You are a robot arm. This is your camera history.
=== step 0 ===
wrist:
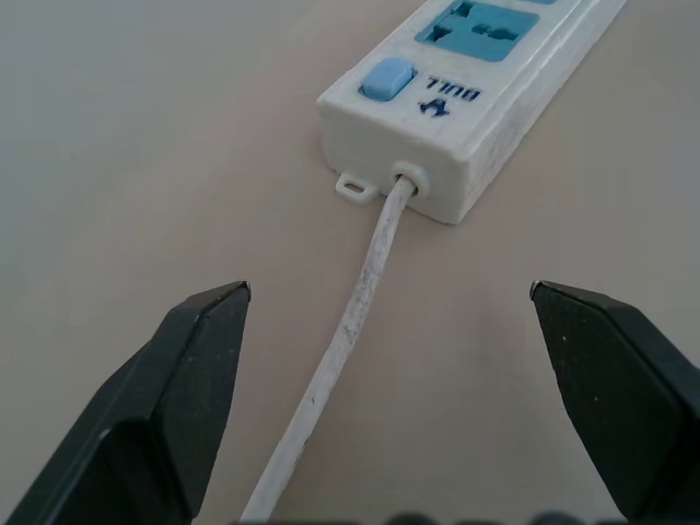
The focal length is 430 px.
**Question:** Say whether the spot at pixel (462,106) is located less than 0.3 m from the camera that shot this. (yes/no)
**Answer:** Yes.

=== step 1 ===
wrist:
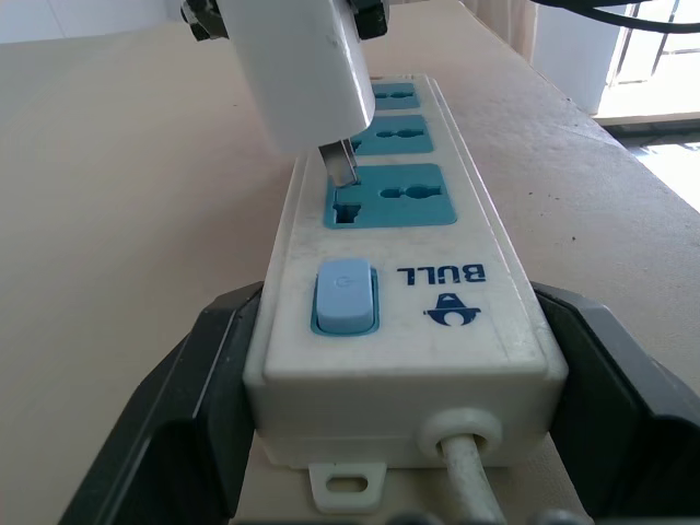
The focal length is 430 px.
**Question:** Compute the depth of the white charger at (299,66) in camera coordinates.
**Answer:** 0.085 m.

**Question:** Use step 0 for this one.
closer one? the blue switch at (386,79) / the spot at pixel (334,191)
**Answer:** The blue switch at (386,79).

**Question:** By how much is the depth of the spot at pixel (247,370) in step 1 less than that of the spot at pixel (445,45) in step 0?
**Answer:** 0.072 m.

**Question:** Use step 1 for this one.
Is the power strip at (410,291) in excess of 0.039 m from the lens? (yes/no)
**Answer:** Yes.

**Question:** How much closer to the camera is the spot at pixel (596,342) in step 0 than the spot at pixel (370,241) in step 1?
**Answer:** 0.027 m.

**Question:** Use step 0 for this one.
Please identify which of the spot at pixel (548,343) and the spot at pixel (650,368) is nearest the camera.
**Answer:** The spot at pixel (650,368).

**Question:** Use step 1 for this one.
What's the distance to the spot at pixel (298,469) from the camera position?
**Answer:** 0.095 m.

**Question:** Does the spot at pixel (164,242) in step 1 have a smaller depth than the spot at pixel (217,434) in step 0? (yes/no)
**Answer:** No.

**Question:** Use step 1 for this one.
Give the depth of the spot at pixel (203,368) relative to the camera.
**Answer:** 0.066 m.

